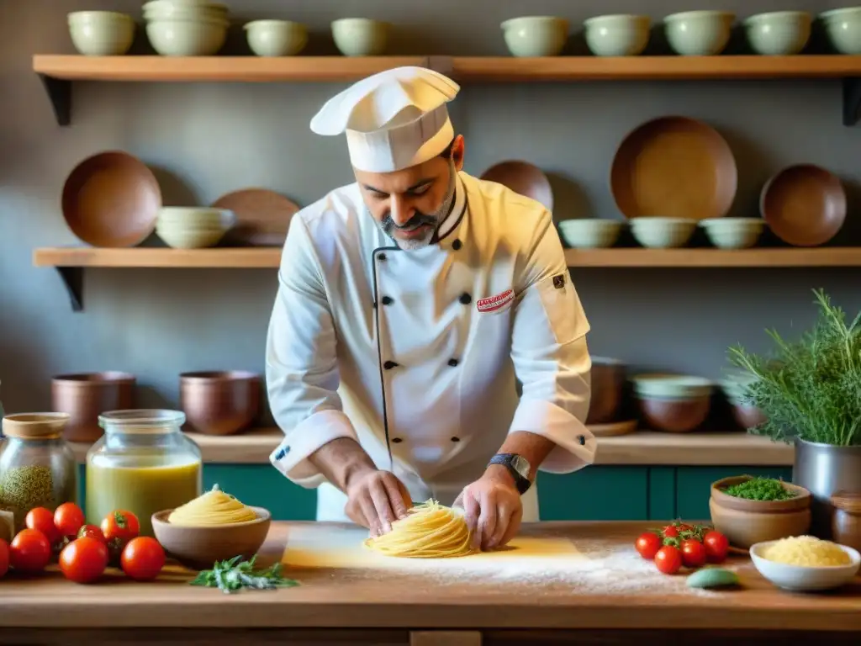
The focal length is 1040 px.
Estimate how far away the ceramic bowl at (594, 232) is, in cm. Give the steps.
Edge pixels: (558, 228), (621, 228)
Actual size ≈ 21.4 cm
Apparent size = 621 - 558 = 63 px
Distance = focal length × actual size / apparent size = 1040 × 21.4 / 63 = 353.3 cm
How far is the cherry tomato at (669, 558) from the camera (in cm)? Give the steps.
Edge pixels: (667, 545), (667, 574)
Actual size ≈ 5.0 cm
Apparent size = 574 - 545 = 29 px
Distance = focal length × actual size / apparent size = 1040 × 5.0 / 29 = 179.3 cm
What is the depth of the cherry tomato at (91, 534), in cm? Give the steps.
Edge pixels: (77, 535), (106, 541)
Actual size ≈ 4.9 cm
Apparent size = √((106 - 77)² + (541 - 535)²) = 30 px
Distance = focal length × actual size / apparent size = 1040 × 4.9 / 30 = 169.9 cm
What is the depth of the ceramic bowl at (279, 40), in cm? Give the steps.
Edge pixels: (246, 37), (307, 37)
Actual size ≈ 20.7 cm
Apparent size = 307 - 246 = 61 px
Distance = focal length × actual size / apparent size = 1040 × 20.7 / 61 = 352.9 cm
